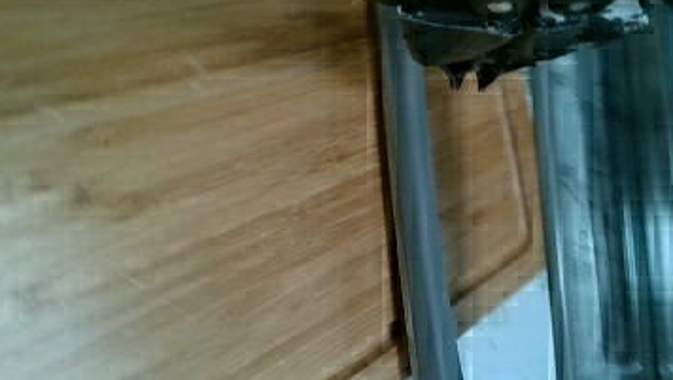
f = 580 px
Can you tell me which is farther away, the surface at (569,123) or the surface at (413,120)?

surface at (569,123)

What depth would a depth sensor at the camera report for the surface at (362,116) (inches)?

9.1

What's the range from the camera to the surface at (84,246) (inches)?

6.7

Say the depth of the surface at (138,203). Report lengths in inches.

7.0

How far off is the surface at (101,377) from whoever took this picture (inches)?

6.7

Has the surface at (157,261) got more than 10 inches of space between it and the camera?

no

how far between the surface at (138,203) and the surface at (84,246)
Report lengths in inches.

0.8

